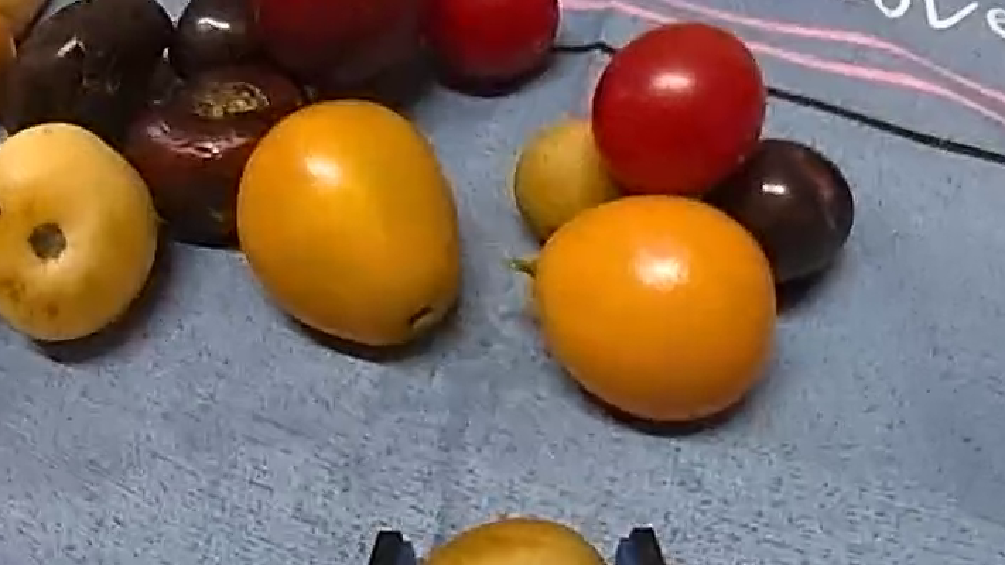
I want a half-size crop that excludes the small red cherry tomato at pixel (x=680, y=93). Which half do I discard, left or right? -> right
Compared with the right side of the image, does the left side show less or more of the small red cherry tomato at pixel (x=680, y=93)? -> less
